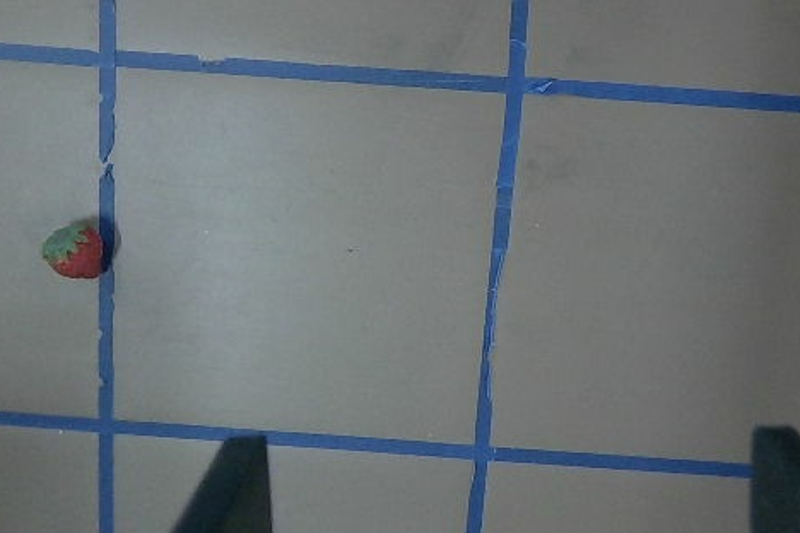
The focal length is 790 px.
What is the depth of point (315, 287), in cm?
49.7
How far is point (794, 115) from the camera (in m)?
0.475
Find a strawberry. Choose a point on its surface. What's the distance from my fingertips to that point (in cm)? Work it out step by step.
Where the fingertips would meet: at (505, 450), depth: about 16.0 cm
Strawberry: at (72, 248), depth: about 46.5 cm
Forward = object depth - fingertip depth = 46.5 - 16.0 = 30.5 cm
Right of the fingertips: about -23.1 cm
Down from the fingertips: about -0.9 cm
Total distance = sqrt(forward^2 + right^2 + down^2) = sqrt(30.5^2 + (-23.1)^2 + (-0.9)^2) = 38.3 cm
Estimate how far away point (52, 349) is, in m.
0.505
